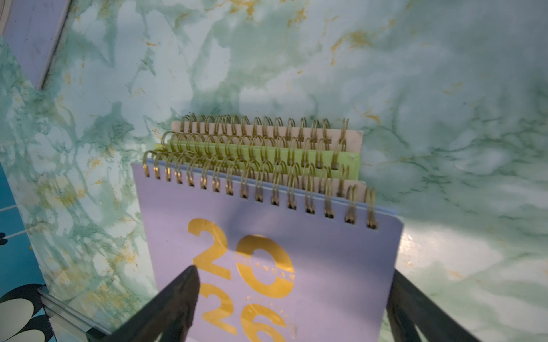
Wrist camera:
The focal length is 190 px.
What movement along the gripper's own three axes takes its tips to the spirals at (258, 189) in centimetres? No need to be exact. Spell it out. Left: one centimetre; up: four centimetres; forward: one centimetre
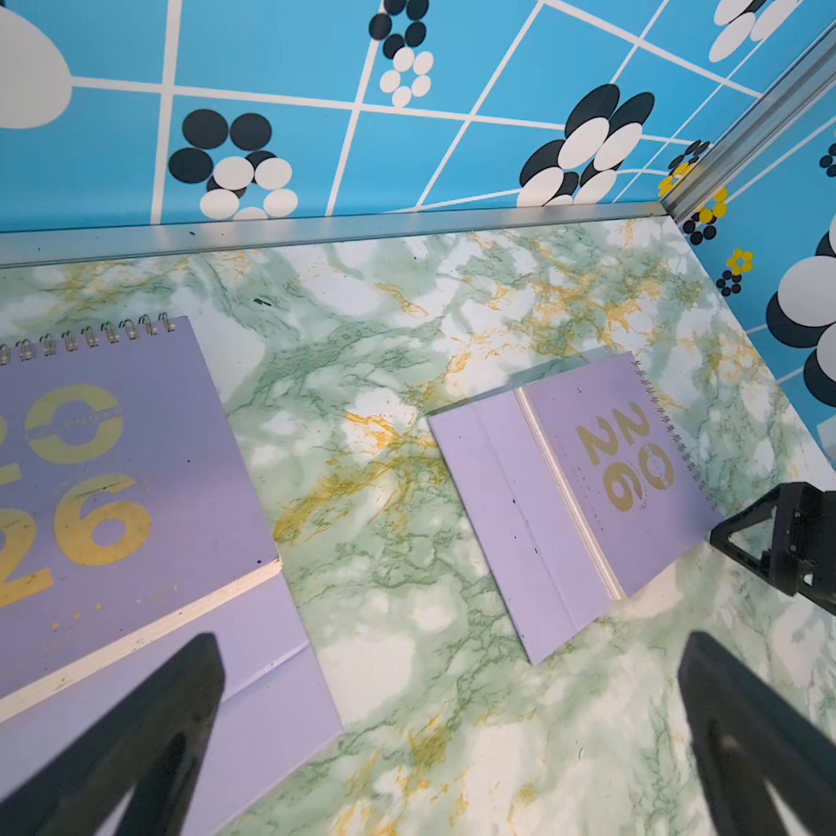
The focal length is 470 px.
What movement along the gripper's own three axes takes its tips to the metal rail at (258, 235) in centimetres? No need to be exact. Spell it out. Left: thirteen centimetres; up: three centimetres; forward: twenty-eight centimetres
